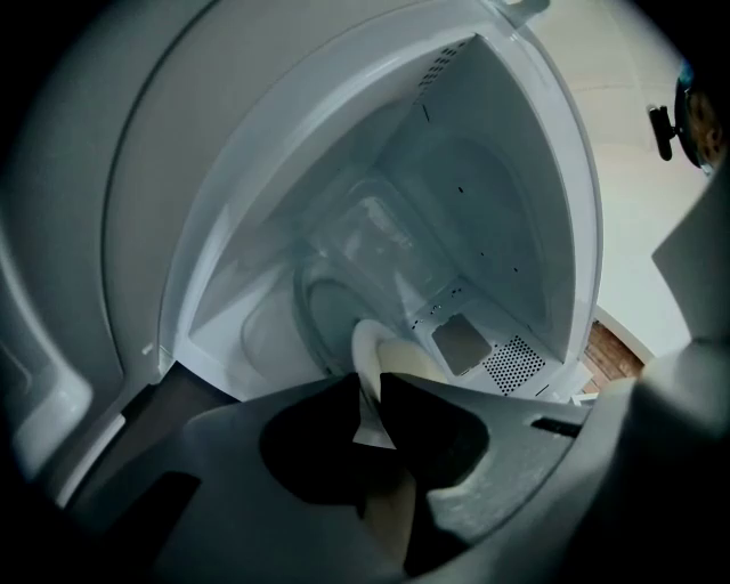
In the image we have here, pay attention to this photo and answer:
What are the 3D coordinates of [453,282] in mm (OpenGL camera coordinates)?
(183, 15, -340)

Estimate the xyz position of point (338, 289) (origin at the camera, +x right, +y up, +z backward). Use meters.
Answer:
(-0.041, 0.001, -0.249)

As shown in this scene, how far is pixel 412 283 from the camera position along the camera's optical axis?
1.148ft

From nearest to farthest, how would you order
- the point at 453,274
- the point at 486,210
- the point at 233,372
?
the point at 233,372 → the point at 486,210 → the point at 453,274

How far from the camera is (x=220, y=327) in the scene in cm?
8.2

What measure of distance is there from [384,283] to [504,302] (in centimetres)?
21.7

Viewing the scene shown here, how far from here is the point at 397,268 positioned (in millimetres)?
335

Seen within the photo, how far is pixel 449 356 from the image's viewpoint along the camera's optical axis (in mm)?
253

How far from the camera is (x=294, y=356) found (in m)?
0.116

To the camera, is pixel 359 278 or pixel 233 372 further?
pixel 359 278

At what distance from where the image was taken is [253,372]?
3.28 inches

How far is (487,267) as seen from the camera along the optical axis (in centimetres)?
22.3

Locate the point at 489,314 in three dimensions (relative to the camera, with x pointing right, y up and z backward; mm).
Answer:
(201, -40, -244)

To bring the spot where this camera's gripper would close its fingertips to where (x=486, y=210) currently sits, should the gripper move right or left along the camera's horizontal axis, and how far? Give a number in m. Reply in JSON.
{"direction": "right", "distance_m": 0.116}

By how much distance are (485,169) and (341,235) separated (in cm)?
23.6

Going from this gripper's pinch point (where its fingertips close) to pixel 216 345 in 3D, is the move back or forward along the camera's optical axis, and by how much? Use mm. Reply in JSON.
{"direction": "back", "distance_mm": 36}

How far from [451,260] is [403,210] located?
5.17 inches

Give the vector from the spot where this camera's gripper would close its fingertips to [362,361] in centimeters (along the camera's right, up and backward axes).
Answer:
(-1.1, 0.5, -0.2)

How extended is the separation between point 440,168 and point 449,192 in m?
0.032

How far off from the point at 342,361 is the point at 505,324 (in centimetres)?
23.6

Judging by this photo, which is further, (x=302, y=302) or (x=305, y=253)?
(x=305, y=253)

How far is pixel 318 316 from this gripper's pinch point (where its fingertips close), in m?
0.088

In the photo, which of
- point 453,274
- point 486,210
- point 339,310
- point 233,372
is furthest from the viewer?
point 453,274

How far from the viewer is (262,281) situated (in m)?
0.137

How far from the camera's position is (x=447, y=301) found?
0.335 meters

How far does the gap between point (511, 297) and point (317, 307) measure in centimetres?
26.1

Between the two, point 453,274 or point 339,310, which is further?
point 453,274
